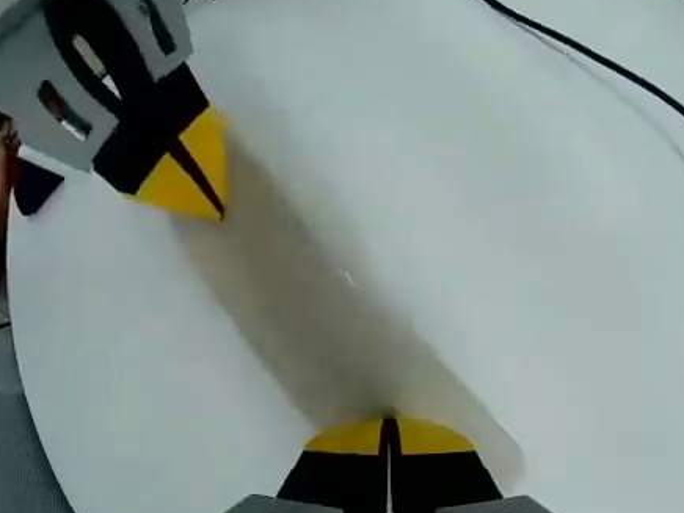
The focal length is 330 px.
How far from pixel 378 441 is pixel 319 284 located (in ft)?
0.291

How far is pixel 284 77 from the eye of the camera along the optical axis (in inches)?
8.03

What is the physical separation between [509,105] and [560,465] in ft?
0.700

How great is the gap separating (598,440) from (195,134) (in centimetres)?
24.3

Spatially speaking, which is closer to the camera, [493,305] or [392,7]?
[493,305]

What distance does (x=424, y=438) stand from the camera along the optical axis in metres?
0.086

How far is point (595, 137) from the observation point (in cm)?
15.9

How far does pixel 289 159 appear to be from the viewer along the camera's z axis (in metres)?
0.184

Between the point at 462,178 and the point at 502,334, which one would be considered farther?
the point at 462,178

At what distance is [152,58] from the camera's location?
86mm

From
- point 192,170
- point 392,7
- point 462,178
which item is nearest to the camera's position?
point 192,170

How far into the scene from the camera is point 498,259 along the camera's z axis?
151mm

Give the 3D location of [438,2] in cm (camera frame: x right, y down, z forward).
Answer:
(7.2, -21.7, 21.0)

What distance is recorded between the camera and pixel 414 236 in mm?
161

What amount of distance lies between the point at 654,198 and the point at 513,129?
0.112 meters

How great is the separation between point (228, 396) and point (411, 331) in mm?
101

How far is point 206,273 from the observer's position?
0.174m

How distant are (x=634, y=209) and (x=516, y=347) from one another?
0.401ft

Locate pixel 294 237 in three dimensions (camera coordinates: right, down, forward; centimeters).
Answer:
(-2.5, -1.0, 17.0)

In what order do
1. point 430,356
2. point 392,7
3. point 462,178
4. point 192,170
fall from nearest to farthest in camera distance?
point 192,170
point 430,356
point 462,178
point 392,7

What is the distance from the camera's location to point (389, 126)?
180 mm

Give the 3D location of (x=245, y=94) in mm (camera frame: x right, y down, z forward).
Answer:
(-70, -112, 205)

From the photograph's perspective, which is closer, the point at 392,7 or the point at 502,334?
the point at 502,334
